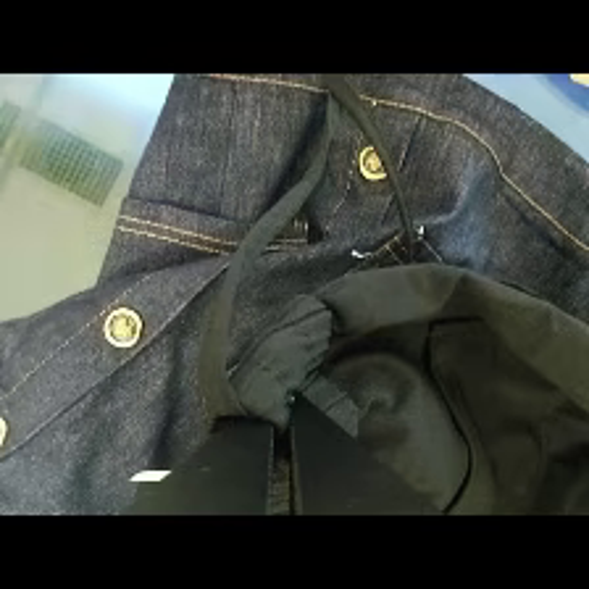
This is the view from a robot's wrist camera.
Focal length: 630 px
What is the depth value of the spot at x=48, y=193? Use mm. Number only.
338

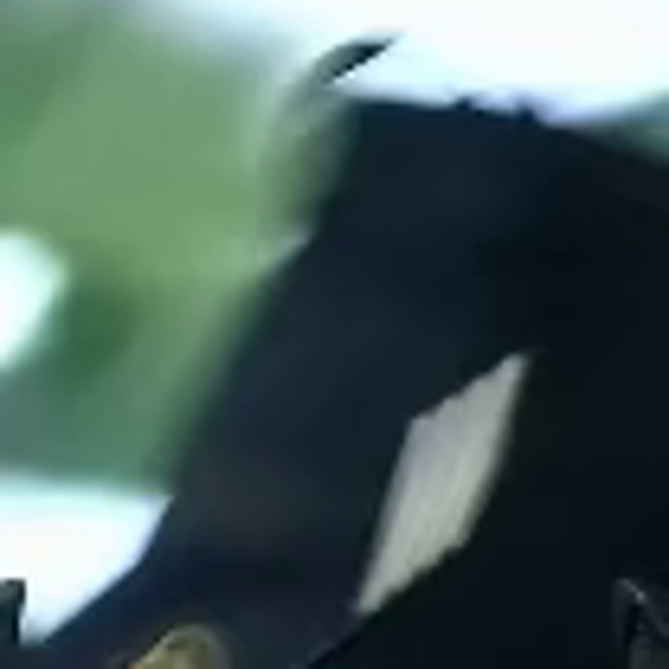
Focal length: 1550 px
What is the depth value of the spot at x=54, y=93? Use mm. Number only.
388

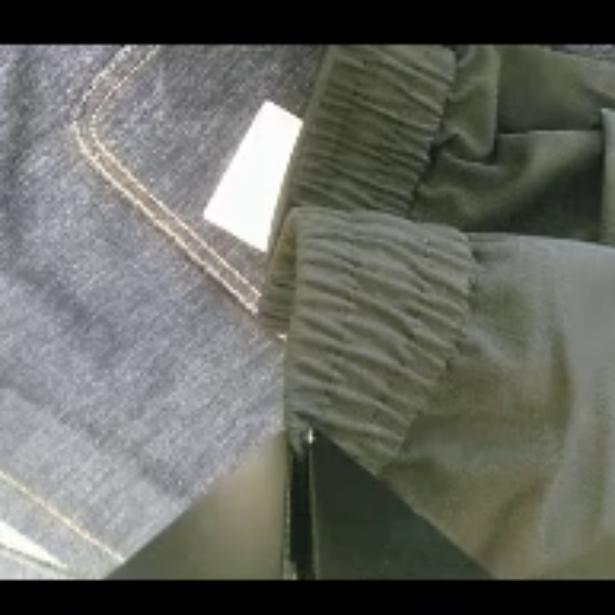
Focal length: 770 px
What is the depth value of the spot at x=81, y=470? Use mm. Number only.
310

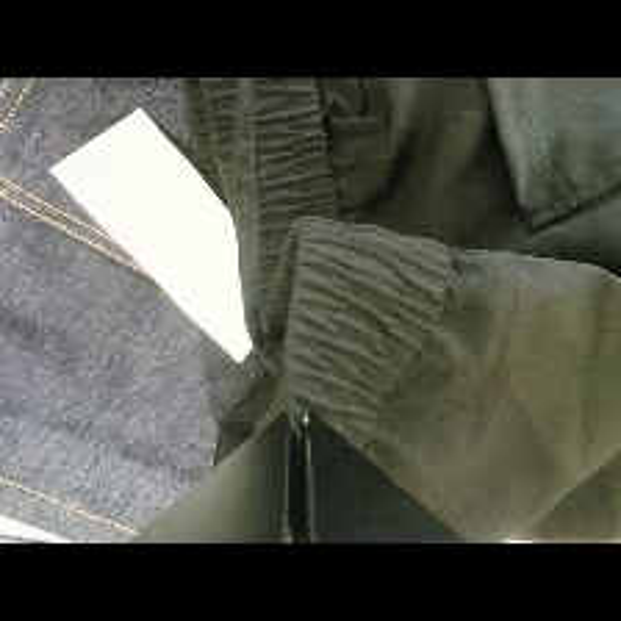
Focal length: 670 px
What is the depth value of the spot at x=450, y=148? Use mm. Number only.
286

